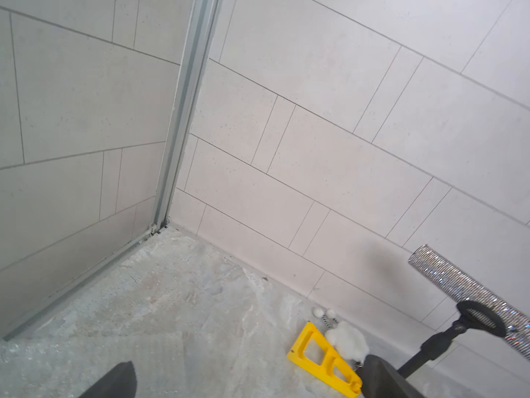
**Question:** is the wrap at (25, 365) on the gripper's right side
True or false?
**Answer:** false

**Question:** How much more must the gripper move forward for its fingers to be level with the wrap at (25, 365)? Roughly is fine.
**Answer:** 10 cm

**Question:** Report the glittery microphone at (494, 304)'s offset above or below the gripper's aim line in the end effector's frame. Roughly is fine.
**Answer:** 17 cm down

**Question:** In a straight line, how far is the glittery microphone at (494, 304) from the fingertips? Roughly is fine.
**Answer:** 43 cm

